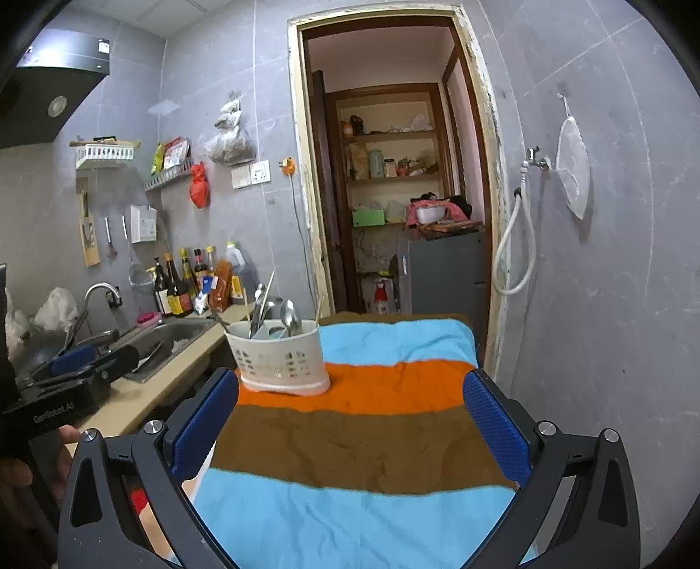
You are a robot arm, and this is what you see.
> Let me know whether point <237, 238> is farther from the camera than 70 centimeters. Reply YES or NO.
YES.
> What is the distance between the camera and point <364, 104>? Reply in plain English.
Point <364, 104> is at a depth of 191 centimeters.
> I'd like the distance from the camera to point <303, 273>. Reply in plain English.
The estimated depth of point <303, 273> from the camera is 105 centimeters.
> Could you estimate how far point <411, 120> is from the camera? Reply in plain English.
From where the picture was taken, point <411, 120> is about 191 centimeters away.
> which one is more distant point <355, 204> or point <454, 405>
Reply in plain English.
Of point <355, 204> and point <454, 405>, the one with the larger depth is point <355, 204>.
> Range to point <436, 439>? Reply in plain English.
The estimated depth of point <436, 439> from the camera is 33 centimeters.
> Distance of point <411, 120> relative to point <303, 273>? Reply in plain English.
The real-world distance between point <303, 273> and point <411, 120> is approximately 179 centimeters.
